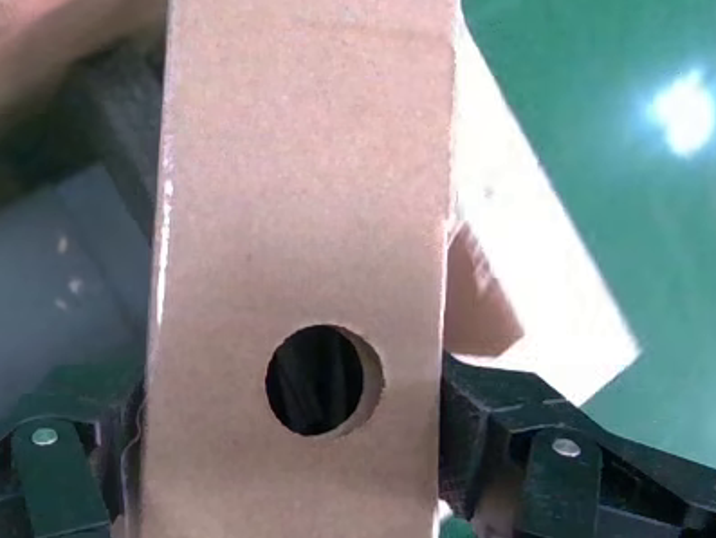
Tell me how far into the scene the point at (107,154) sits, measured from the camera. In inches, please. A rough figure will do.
20 in
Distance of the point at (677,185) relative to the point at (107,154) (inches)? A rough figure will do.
19 in
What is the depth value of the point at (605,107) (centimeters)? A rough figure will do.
68 cm
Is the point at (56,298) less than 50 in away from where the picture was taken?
Yes
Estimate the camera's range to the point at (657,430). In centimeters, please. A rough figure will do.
72 cm
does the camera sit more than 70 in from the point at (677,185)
No
